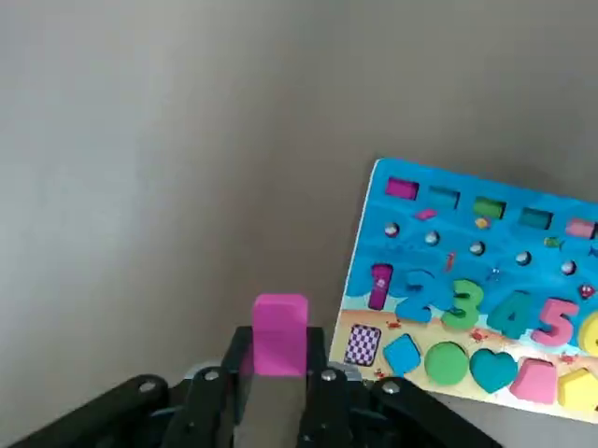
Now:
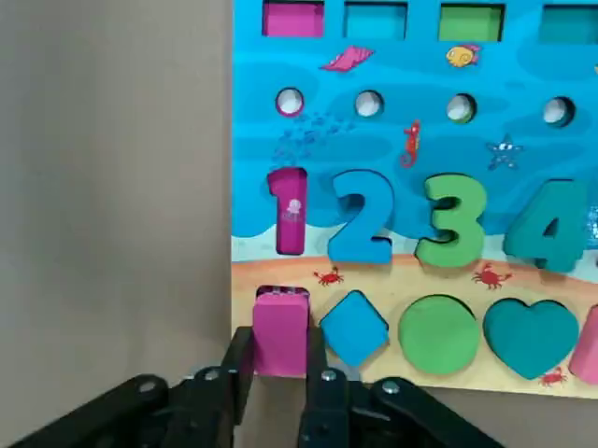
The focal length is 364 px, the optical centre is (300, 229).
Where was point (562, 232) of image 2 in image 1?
[516, 319]
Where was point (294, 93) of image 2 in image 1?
[395, 225]
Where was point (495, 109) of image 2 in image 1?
[494, 251]
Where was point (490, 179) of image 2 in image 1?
[485, 286]
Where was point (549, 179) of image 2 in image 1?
[514, 290]
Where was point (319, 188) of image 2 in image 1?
[398, 276]
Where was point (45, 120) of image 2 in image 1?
[249, 212]
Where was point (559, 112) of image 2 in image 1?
[524, 257]
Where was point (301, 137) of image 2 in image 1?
[394, 248]
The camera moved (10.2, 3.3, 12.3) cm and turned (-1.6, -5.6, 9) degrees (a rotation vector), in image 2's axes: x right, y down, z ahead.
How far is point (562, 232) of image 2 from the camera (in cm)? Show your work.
Same point in image 1: (516, 319)
Lens distortion: small
With the camera's turn undone = (516, 319) rotated by (1.6, 5.6, -9) degrees = (577, 274)
Disparity in y = 274 - 232 = 42 px
Pixels from centre = 274 - 229 = 45 px
Depth = (focal length * move down - pixels from centre * move ahead) / disparity = (364 * 3.3 - 45 * 12.3) / 42 = (1201.2 - 553.5) / 42 = 647.7 / 42 = 15.4 cm
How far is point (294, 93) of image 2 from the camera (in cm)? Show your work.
Same point in image 1: (395, 225)
Lens distortion: small
With the camera's turn undone = (395, 225) rotated by (1.6, 5.6, -9) degrees = (431, 196)
Disparity in x = 431 - 294 = 137 px
Pixels from centre = 431 - 300 = 131 px
Depth = (focal length * move right - pixels from centre * move ahead) / disparity = (364 * 10.2 - 131 * 12.3) / 137 = (3712.8 - 1611.3) / 137 = 2101.5 / 137 = 15.3 cm
